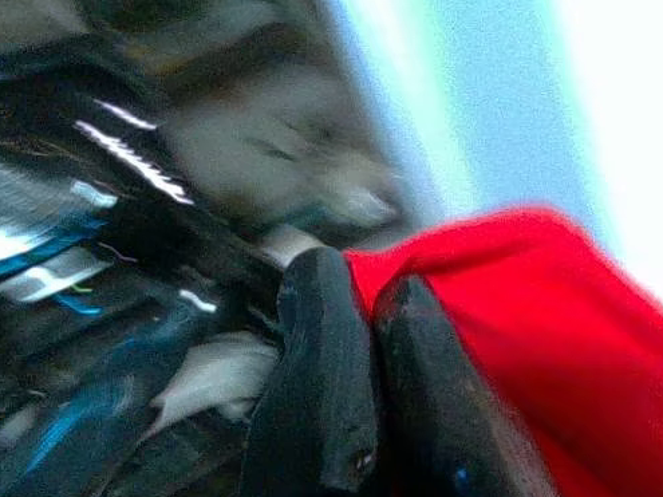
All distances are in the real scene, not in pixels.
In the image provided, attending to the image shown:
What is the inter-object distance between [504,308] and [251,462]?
0.053 metres

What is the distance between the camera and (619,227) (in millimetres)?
271

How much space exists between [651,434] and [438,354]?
43mm

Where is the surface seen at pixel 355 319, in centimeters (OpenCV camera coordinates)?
(0.3, 1.0, 7.3)

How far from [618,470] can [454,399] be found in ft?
0.130

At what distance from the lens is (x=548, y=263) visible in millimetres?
97

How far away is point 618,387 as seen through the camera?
86 millimetres

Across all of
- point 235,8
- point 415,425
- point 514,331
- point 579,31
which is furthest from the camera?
point 235,8

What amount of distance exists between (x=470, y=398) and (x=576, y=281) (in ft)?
0.147

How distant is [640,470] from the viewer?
0.081 m

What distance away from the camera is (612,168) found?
0.262 meters

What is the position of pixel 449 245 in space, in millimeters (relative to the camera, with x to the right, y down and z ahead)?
(21, 0, 97)

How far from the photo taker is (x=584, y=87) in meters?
0.248

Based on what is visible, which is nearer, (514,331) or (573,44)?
(514,331)

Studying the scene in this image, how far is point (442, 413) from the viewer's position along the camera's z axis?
0.197 ft

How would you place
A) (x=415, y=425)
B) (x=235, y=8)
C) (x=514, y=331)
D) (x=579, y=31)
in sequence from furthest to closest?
(x=235, y=8) → (x=579, y=31) → (x=514, y=331) → (x=415, y=425)

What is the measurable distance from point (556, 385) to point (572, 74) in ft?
0.660

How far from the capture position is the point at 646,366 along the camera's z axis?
0.087 metres

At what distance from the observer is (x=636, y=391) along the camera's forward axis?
0.086 metres

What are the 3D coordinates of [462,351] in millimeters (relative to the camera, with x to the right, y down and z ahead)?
(16, 13, 68)

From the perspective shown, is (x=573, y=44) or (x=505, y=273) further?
(x=573, y=44)

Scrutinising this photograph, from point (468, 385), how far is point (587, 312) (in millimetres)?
41
